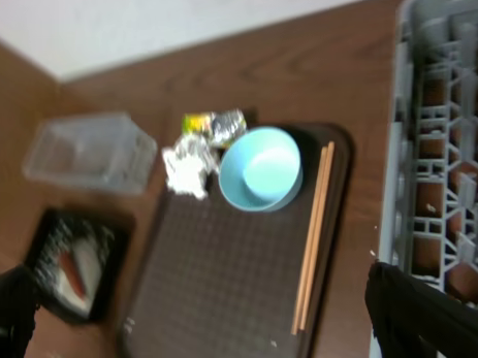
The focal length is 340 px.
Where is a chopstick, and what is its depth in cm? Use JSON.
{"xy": [306, 284], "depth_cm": 40.2}
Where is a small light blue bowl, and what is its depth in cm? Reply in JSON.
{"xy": [260, 179], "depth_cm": 49.5}
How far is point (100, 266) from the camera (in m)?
0.626
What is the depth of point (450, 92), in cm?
38.0
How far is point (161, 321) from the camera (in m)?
0.507
